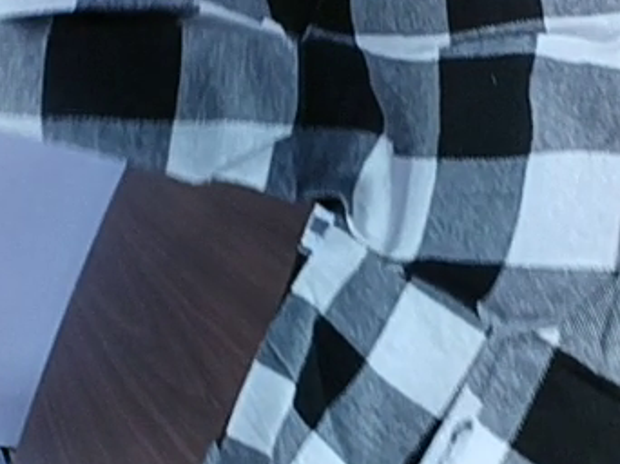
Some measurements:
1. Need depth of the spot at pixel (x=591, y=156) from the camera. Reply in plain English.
About 0.186 m from the camera.
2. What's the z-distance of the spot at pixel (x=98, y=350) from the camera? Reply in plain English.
The camera is 0.467 m from the spot at pixel (x=98, y=350).
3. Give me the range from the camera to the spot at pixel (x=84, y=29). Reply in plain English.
It's 0.171 m away.
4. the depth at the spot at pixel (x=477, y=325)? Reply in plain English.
It's about 0.217 m away.
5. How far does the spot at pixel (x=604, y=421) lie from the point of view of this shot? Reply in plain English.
That's 0.159 m.
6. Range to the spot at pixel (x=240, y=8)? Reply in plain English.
Roughly 0.212 m from the viewpoint.
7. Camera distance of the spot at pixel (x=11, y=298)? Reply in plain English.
Approximately 0.571 m.
